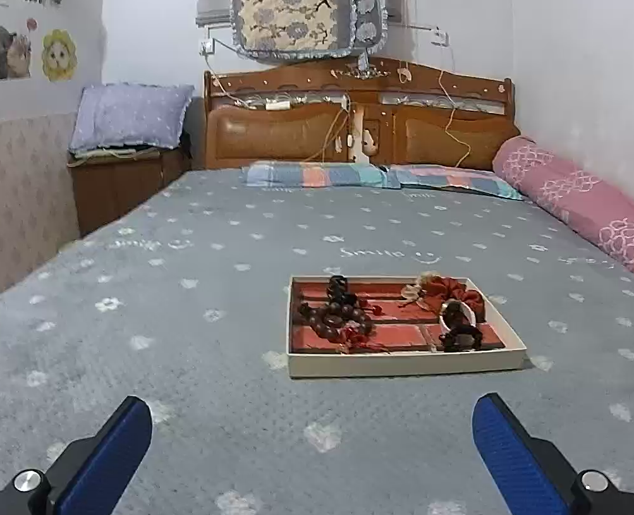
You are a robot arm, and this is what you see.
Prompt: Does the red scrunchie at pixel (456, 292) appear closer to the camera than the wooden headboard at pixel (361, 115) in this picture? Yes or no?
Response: yes

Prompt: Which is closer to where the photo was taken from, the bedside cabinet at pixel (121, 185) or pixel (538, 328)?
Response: pixel (538, 328)

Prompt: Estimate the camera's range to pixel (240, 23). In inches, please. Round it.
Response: 74 inches

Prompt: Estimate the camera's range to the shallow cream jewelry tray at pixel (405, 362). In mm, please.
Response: 472 millimeters

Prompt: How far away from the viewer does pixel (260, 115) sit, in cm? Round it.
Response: 204 centimeters

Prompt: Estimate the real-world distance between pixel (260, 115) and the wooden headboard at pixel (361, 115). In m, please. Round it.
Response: 0.55 meters

